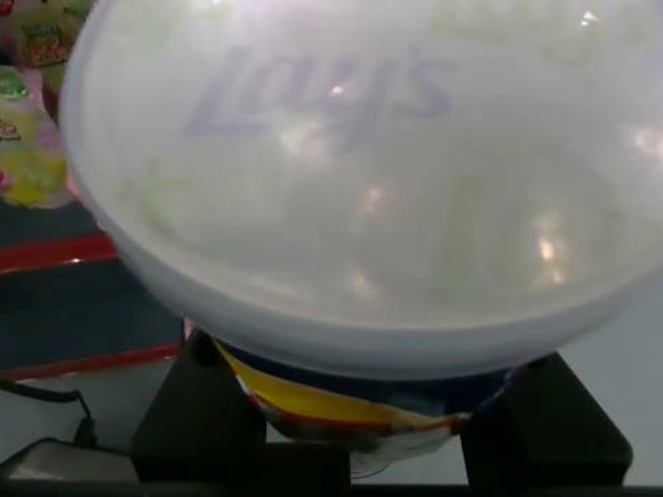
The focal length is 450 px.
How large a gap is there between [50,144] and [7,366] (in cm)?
63.1

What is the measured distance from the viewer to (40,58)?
61.5 cm

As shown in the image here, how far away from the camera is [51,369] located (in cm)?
97.5

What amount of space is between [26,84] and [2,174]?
15.1 centimetres

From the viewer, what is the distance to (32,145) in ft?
1.863

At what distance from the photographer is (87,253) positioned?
0.656 metres

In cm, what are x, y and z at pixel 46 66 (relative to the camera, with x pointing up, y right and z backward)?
(25.4, -39.8, -61.9)

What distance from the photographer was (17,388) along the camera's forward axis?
0.966 metres

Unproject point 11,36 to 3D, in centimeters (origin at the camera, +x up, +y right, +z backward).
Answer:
(29.0, -43.7, -60.4)

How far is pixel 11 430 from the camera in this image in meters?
0.946

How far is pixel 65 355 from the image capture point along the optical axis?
96.3cm

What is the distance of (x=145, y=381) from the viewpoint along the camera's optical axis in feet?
3.488

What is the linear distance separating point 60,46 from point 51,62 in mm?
28

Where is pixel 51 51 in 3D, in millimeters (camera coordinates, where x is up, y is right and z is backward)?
(273, -387, -613)

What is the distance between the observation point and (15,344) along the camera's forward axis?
0.959 meters

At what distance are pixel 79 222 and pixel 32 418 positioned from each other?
0.583 metres
